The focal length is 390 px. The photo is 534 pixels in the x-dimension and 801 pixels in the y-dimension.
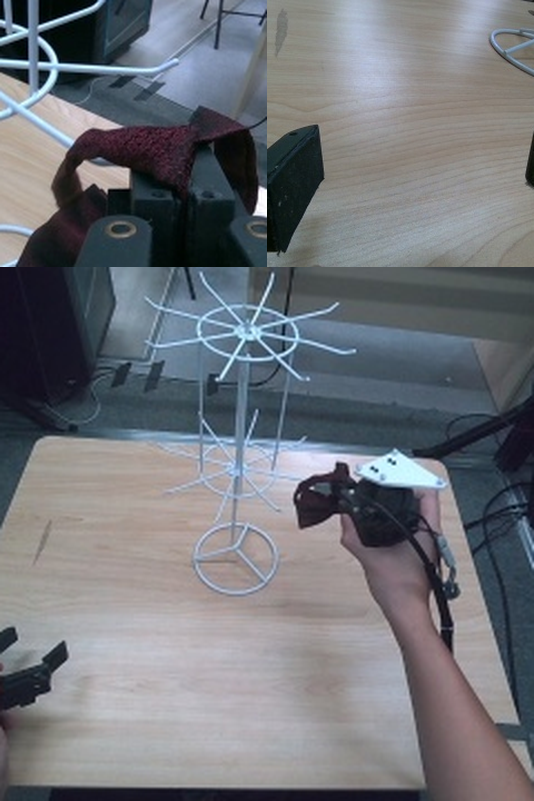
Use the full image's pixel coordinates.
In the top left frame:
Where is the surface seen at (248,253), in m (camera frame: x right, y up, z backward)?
(0.020, -0.021, -0.064)

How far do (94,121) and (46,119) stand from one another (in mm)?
59

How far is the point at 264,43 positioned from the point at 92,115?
1.101 metres

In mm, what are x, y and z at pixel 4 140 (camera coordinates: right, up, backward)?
(-147, -8, -438)

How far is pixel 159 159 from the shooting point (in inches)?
3.53

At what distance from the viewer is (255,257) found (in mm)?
63

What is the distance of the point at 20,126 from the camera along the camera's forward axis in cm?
46.2

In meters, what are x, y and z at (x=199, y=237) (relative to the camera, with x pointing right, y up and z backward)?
(0.013, -0.021, -0.077)

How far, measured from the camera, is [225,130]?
10.8cm

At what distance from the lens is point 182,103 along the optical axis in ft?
5.600

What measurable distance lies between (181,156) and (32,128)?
1.299 ft

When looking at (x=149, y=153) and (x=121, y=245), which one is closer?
(x=121, y=245)

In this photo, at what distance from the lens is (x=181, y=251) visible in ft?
0.275

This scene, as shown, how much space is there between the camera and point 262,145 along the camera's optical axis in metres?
1.565

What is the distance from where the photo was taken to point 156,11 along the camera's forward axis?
2484mm

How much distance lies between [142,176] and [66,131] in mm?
382

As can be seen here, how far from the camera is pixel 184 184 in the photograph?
0.084 meters

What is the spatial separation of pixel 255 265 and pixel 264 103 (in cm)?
184.0
